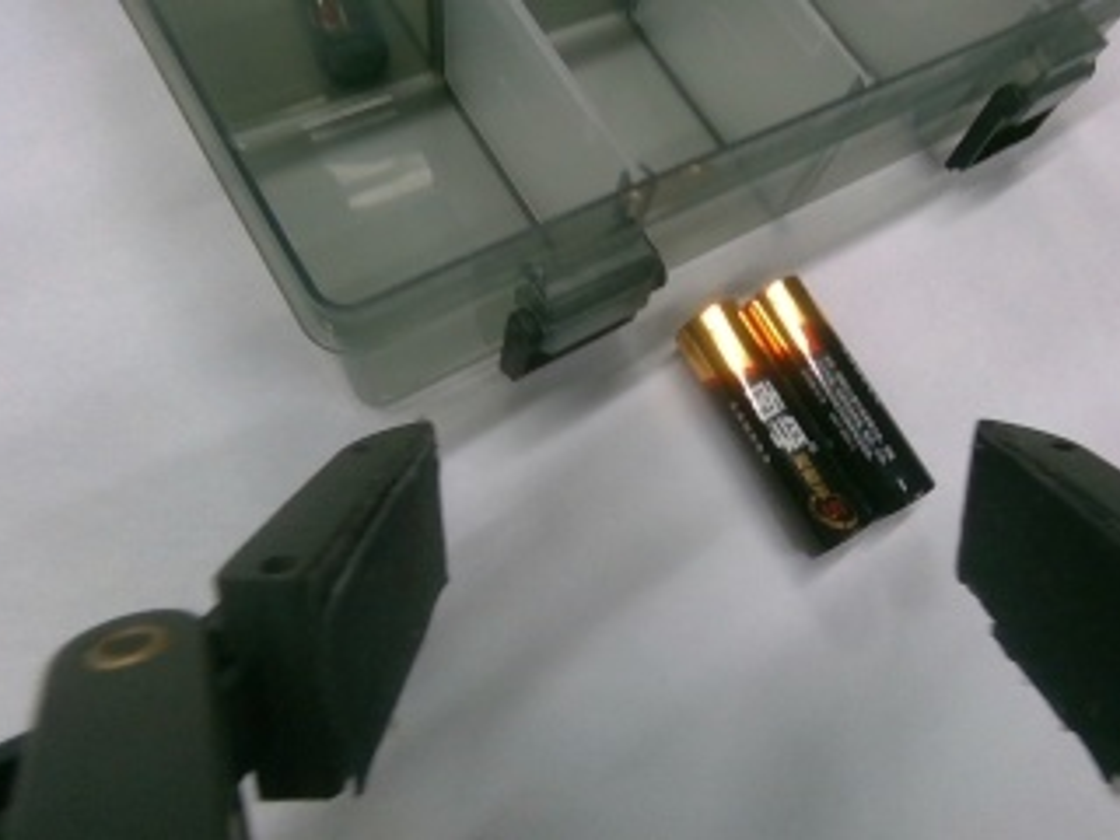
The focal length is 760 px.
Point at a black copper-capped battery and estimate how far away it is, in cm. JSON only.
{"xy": [817, 372], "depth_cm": 14.6}
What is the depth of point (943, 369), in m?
0.165
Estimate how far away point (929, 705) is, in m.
0.140
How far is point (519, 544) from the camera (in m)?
0.134
